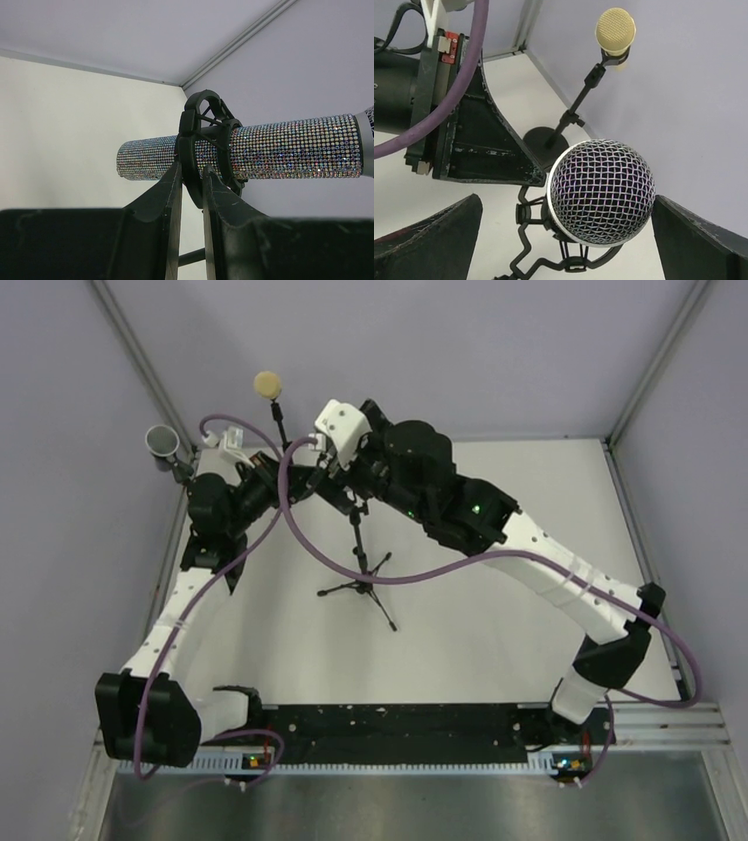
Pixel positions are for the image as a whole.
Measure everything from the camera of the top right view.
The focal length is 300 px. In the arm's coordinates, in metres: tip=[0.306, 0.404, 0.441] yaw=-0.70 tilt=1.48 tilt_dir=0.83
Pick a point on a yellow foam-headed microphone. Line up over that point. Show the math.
Yellow foam-headed microphone: pixel (615, 30)
Spot straight below the gripper: (566, 201)
Offset right in the image ≈ 0.073 m
Offset up in the image ≈ 0.251 m
Image right, in the arm's axes = (cos(yaw), sin(yaw)) = (cos(-0.70), sin(-0.70)) = (0.765, -0.644)
Image up, in the arm's axes = (-sin(yaw), cos(yaw)) = (0.644, 0.765)
Move = offset right × image right + offset up × image up = 0.073 × (0.765, -0.644) + 0.251 × (0.644, 0.765) = (0.217, 0.145) m
Goal = tip + move = (0.306, 0.404) + (0.217, 0.145) = (0.523, 0.549) m
Distance to move = √(0.217² + 0.145²) = 0.261 m
Lined up already (within 0.02 m)? 0.261 ≥ 0.02, so no
